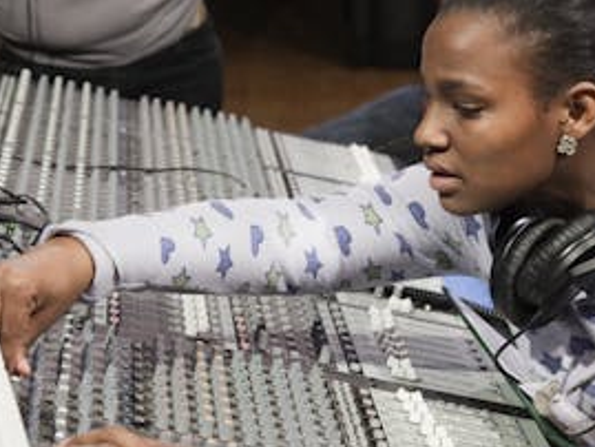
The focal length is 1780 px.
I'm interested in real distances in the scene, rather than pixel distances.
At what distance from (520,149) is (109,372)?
1.32ft

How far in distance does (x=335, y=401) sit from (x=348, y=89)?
4429 mm

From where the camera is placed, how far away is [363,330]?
165cm

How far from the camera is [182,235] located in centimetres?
160

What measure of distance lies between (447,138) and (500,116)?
5 centimetres

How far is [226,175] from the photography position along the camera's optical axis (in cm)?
204

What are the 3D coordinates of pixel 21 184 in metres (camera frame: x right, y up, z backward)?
(-0.29, 0.04, -1.89)

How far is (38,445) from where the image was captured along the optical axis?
1271mm

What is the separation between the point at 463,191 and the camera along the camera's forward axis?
5.07ft

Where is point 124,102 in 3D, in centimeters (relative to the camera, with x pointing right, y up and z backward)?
(-22, 15, -228)

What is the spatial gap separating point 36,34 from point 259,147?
0.73 meters

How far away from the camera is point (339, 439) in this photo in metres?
1.36

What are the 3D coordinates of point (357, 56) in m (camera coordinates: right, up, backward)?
(0.21, 0.57, -6.12)

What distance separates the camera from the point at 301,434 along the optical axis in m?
1.36

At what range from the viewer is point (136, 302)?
5.27ft

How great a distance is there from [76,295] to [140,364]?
90 millimetres

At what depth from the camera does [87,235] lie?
1550mm

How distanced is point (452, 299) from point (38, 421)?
1.96 feet
